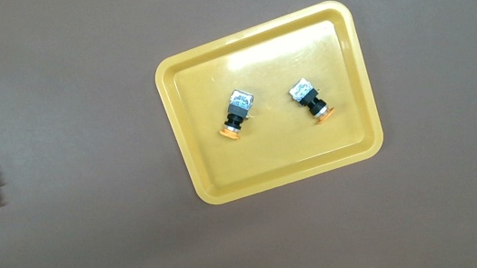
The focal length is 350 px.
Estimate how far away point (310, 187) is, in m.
0.632
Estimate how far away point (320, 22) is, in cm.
57.6
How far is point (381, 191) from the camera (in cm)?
62.7
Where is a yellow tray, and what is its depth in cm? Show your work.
Position in the image: (311, 44)
Endpoints: (176, 139), (366, 72)
Apparent span = √((366 − 176)² + (139 − 72)²) = 201 px
Actual span ≈ 33.3 cm
Depth = focal length × actual span ÷ apparent span = 350 × 33.3 ÷ 201 = 58.0 cm
